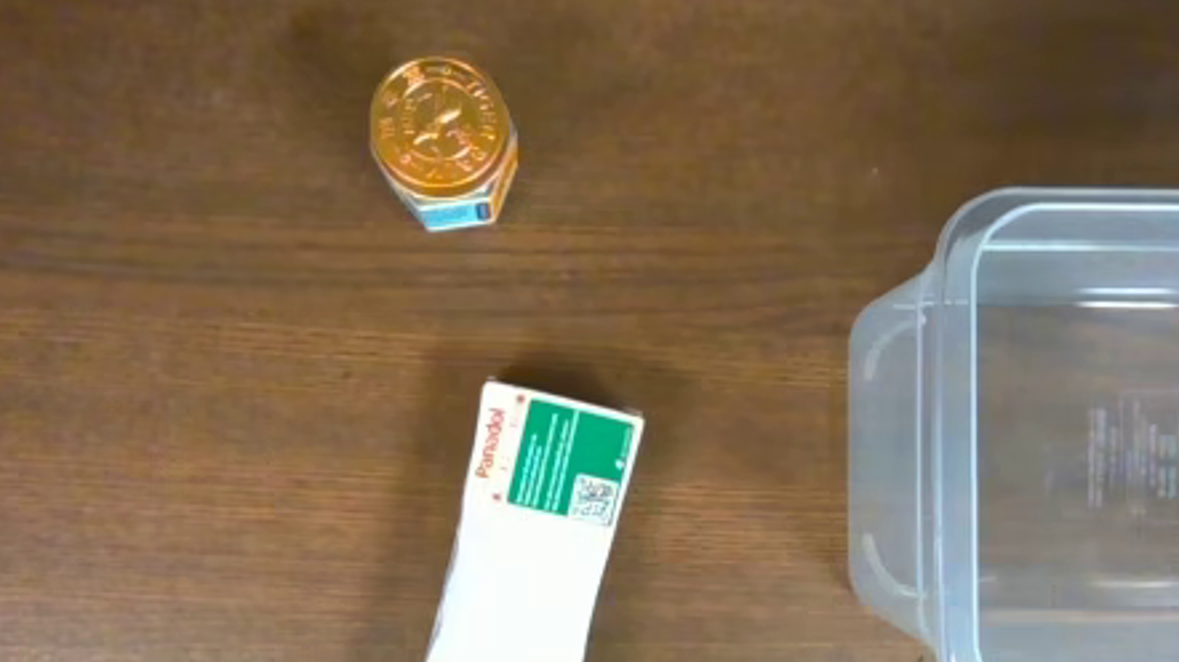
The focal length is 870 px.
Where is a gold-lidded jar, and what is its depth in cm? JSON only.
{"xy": [441, 129], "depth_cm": 24.6}
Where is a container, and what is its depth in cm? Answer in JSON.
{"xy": [1158, 377], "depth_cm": 31.8}
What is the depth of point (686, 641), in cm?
30.1
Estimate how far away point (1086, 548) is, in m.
0.314
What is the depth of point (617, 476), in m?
0.270
